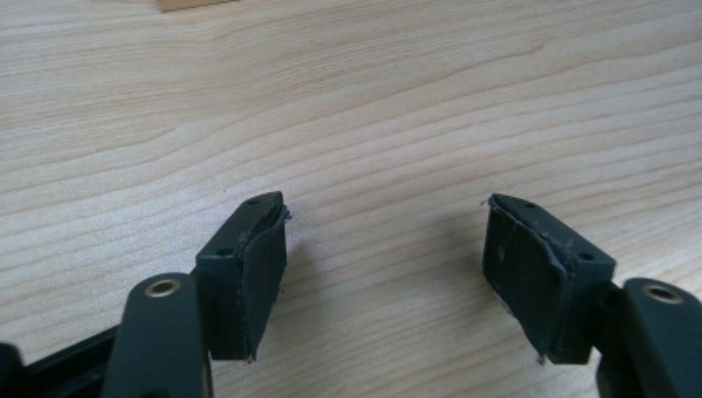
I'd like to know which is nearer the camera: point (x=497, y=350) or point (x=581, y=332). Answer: point (x=581, y=332)
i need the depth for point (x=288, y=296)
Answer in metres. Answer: 0.108
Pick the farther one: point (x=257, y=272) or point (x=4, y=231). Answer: point (x=4, y=231)
